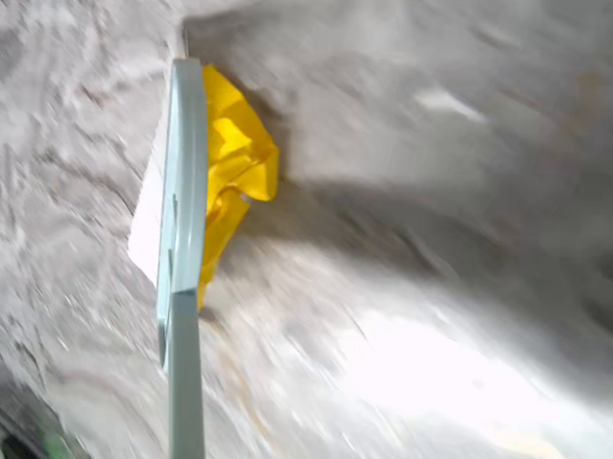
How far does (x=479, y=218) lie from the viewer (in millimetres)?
125

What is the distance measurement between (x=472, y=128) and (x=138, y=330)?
17.1 cm

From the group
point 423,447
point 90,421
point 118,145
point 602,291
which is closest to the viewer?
point 602,291

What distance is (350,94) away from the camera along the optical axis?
136 millimetres

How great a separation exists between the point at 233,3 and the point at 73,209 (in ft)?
0.473

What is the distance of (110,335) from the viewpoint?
229 mm

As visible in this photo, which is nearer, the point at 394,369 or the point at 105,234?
the point at 394,369

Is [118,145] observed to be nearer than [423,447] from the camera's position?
No

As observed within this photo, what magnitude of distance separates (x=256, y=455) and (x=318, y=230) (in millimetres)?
99

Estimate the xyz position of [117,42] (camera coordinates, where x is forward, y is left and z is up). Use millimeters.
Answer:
(182, 84, 78)

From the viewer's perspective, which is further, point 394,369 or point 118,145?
point 118,145

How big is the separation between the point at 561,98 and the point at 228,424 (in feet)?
0.515

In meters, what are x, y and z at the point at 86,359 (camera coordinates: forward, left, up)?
(0.249, 0.141, -0.079)

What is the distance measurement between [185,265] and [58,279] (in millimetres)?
188

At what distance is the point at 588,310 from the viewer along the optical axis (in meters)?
0.118

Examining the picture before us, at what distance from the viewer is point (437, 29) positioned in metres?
0.123

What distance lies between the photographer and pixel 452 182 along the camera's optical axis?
0.417 ft

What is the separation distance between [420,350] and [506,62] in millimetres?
73

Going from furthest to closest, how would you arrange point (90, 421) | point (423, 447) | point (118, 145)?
1. point (90, 421)
2. point (118, 145)
3. point (423, 447)

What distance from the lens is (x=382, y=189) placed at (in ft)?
0.447

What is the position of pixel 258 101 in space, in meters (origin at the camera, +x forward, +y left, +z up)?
(0.152, 0.018, 0.041)

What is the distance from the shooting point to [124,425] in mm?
239

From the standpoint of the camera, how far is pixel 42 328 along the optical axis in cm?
27.9
